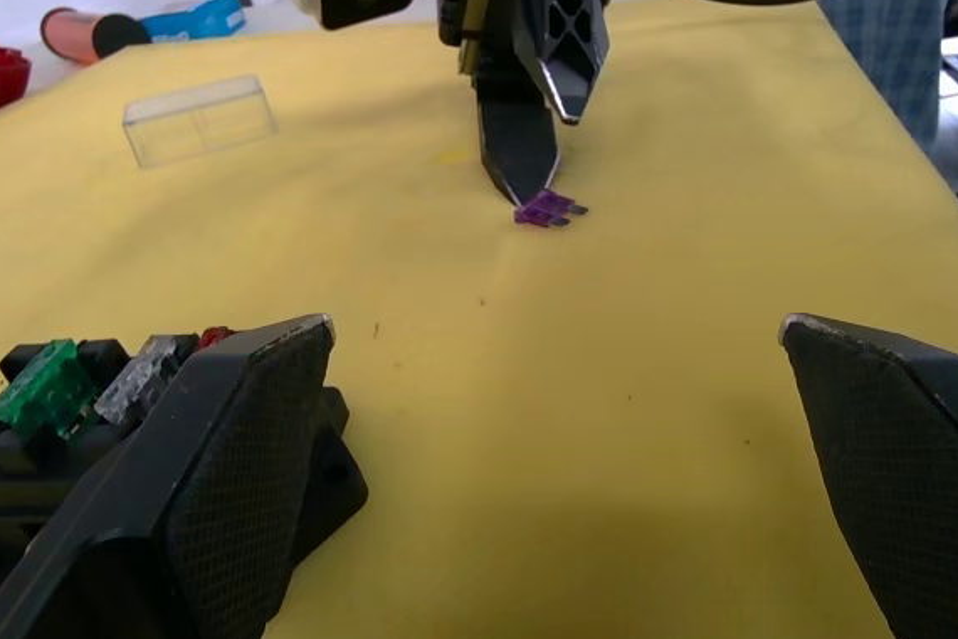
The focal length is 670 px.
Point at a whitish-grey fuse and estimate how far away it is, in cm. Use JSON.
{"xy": [152, 374], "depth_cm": 12.0}
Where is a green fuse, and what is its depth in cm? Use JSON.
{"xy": [42, 380], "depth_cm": 12.1}
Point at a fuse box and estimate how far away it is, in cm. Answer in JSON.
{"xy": [56, 438], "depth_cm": 11.9}
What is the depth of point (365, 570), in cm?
11.7
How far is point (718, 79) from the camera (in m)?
0.294
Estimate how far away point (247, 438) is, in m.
0.070
